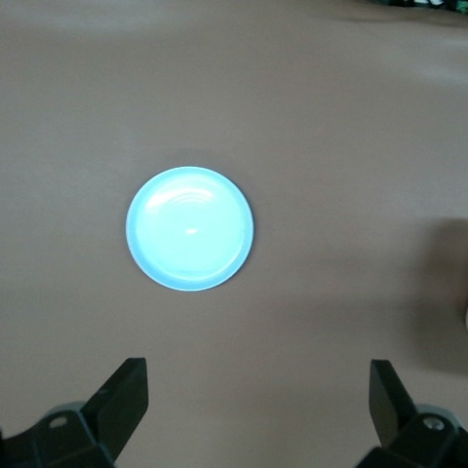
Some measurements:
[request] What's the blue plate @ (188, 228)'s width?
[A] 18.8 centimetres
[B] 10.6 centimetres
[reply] [A]
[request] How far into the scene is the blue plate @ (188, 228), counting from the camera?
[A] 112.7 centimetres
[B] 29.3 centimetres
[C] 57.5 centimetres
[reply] [C]
